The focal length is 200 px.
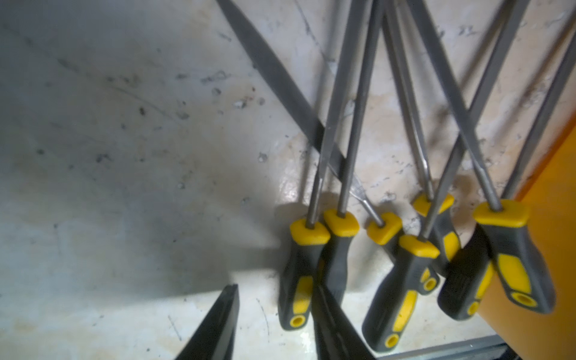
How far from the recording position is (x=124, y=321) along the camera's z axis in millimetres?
94

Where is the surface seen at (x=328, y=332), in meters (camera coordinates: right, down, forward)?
(0.019, 0.052, 0.074)

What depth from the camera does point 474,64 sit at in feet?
0.289

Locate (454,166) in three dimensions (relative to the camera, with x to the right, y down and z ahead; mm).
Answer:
(80, -6, 92)

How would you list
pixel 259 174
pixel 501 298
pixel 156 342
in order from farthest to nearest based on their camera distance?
pixel 501 298 → pixel 156 342 → pixel 259 174

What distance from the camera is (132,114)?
6.4 centimetres

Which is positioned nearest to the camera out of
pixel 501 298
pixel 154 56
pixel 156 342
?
pixel 154 56

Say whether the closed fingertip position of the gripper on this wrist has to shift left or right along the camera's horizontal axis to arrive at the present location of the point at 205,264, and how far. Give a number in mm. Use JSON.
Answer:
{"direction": "left", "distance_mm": 34}

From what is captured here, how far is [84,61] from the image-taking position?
5.7 centimetres

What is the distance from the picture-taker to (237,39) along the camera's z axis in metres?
0.064

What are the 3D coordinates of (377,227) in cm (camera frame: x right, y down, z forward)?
(5.2, 2.3, 10.6)

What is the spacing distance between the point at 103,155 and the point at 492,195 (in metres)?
0.154

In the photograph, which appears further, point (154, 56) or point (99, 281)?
point (99, 281)

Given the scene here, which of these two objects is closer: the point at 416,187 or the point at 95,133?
the point at 95,133

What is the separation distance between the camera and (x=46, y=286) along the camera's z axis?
0.257 feet

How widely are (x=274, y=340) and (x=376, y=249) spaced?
83 mm

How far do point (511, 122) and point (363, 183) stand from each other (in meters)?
0.089

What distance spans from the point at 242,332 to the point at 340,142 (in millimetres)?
76

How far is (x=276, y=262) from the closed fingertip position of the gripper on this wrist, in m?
0.014

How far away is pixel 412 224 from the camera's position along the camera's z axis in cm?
11.9

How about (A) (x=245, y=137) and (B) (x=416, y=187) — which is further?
(B) (x=416, y=187)

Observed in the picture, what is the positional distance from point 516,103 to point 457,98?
2.36 inches

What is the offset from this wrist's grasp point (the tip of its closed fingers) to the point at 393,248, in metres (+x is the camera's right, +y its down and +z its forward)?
(0.062, -0.016, 0.013)

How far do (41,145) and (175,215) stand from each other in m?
0.044

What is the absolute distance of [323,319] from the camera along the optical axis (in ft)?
0.261

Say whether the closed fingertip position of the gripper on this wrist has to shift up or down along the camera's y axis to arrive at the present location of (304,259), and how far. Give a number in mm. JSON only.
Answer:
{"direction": "up", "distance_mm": 18}

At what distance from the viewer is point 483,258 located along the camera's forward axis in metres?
0.106
